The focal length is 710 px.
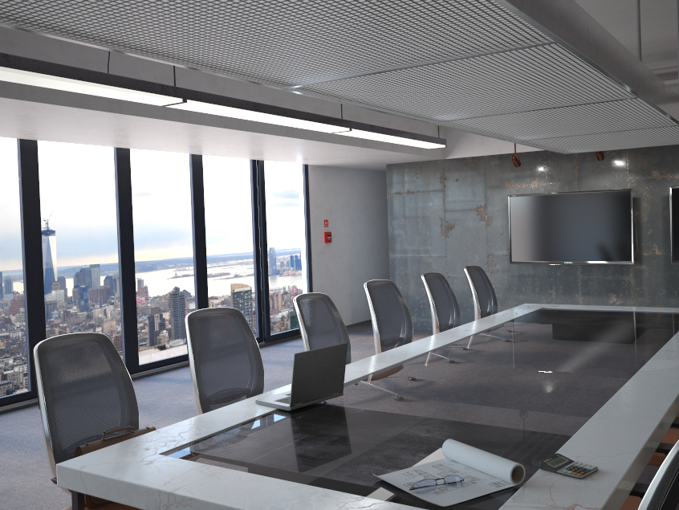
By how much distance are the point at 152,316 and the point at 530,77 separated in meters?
5.92

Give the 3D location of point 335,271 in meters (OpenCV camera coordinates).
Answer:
(-0.06, 0.27, 11.31)

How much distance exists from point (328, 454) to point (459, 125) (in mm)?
3066

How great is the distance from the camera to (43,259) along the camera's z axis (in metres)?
7.08

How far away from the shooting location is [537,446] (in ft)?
9.00

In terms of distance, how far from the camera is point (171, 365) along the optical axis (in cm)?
842

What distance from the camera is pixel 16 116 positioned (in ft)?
17.6

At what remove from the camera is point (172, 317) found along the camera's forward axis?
8521 mm

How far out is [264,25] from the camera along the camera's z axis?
241cm

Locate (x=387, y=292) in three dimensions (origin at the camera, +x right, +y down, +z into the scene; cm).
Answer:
(39, 31, 581)

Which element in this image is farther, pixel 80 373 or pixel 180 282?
pixel 180 282

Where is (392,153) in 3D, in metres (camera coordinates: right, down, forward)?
(0.69, -1.33, 9.22)

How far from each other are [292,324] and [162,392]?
336cm

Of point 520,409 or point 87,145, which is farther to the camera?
point 87,145

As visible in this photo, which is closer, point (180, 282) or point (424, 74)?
point (424, 74)

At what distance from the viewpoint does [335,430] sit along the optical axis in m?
3.07

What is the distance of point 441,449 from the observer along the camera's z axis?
9.06 ft

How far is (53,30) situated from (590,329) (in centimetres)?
448

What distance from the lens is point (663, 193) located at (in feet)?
29.0

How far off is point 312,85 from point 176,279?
554cm

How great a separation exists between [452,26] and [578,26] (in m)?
0.68

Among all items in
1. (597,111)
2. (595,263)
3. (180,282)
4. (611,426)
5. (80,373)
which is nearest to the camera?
(611,426)

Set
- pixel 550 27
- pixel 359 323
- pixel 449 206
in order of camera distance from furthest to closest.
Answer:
pixel 359 323
pixel 449 206
pixel 550 27
